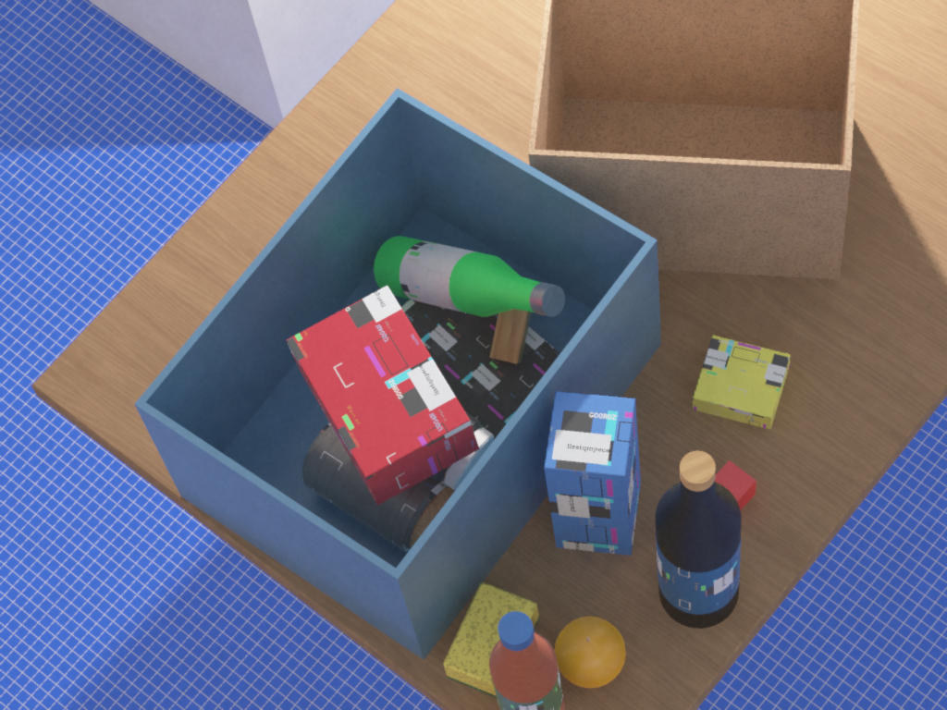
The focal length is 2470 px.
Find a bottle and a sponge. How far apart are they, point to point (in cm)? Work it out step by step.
Bottle: at (461, 279), depth ≈ 237.1 cm
Sponge: at (483, 636), depth ≈ 230.4 cm
Gap in the image plane ≈ 33.6 cm
Depth gap = 237.1 − 230.4 = 6.7 cm
Total distance = √(gap in the image plane² + depth gap²) = √(33.6² + 6.7²) = 34.3 cm
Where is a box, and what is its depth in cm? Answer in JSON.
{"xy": [593, 472], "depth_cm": 219.5}
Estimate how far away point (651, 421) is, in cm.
242.7
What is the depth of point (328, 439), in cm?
235.5
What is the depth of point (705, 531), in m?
2.141
